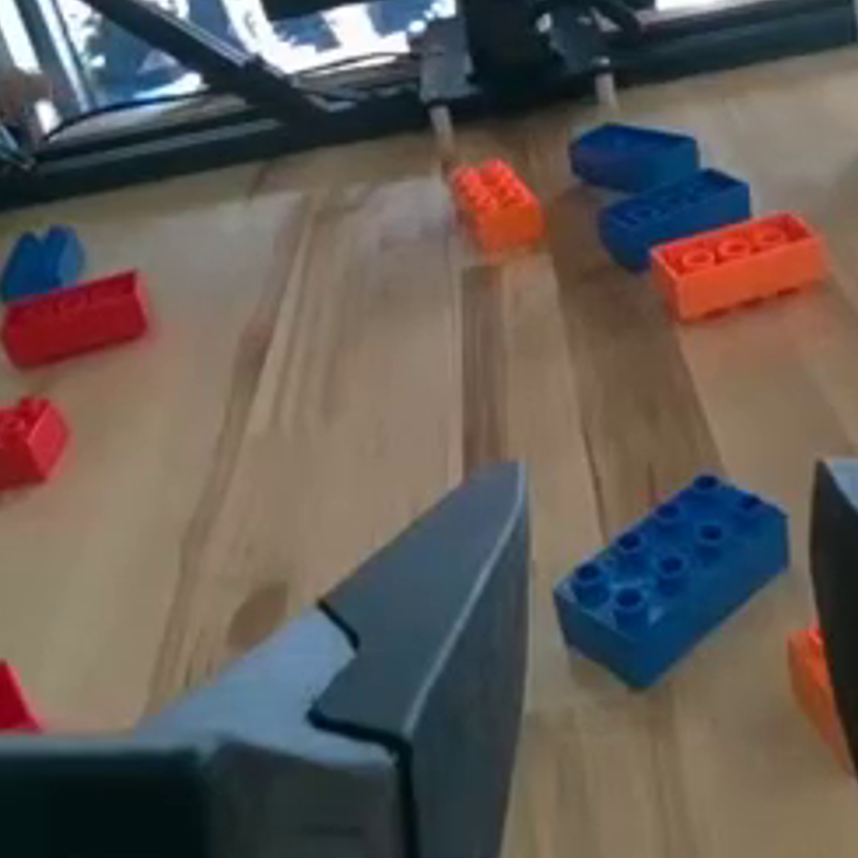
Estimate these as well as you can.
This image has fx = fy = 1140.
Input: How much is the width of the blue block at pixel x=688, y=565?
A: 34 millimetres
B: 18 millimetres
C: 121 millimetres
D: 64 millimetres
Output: A
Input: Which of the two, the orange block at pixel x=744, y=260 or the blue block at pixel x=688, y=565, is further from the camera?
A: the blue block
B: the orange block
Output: B
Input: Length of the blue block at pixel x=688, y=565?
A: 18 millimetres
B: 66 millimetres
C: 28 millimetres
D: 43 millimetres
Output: B
